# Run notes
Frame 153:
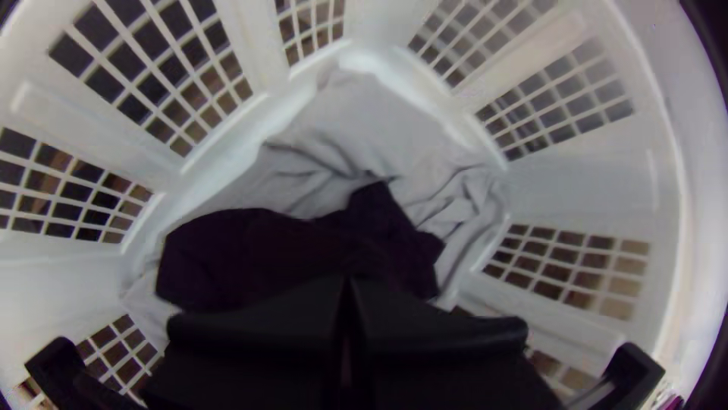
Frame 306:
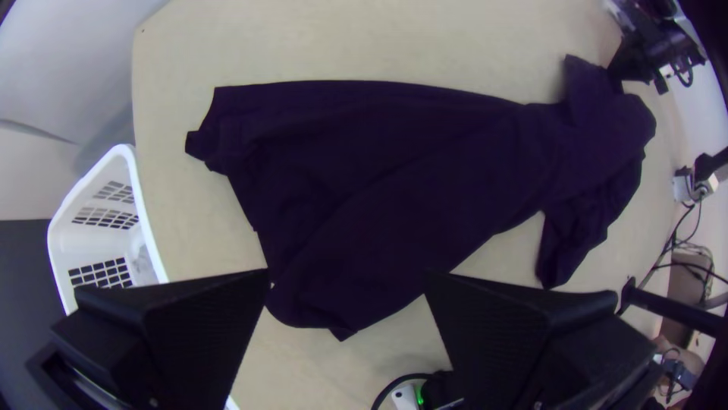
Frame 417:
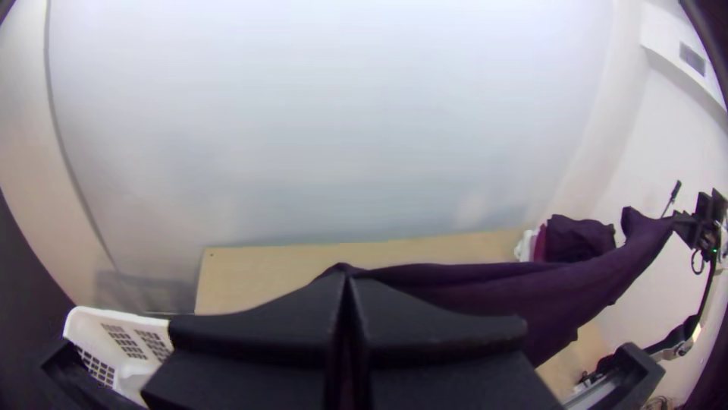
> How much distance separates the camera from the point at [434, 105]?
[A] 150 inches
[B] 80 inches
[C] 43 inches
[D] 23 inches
[D] 23 inches
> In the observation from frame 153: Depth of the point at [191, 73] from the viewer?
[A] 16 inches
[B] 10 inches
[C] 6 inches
[C] 6 inches
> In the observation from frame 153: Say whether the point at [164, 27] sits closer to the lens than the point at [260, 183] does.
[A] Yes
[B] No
[A] Yes
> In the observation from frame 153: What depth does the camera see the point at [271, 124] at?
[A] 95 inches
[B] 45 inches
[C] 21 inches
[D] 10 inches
[D] 10 inches
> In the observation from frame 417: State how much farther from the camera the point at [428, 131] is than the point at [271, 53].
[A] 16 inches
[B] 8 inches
[B] 8 inches
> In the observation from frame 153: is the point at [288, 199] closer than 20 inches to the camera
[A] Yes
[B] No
[A] Yes
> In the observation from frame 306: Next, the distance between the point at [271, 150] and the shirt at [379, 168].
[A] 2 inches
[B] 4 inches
[B] 4 inches
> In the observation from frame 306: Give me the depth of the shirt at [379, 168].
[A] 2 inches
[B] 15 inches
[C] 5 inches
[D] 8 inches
[D] 8 inches
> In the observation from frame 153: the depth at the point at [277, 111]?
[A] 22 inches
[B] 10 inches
[B] 10 inches
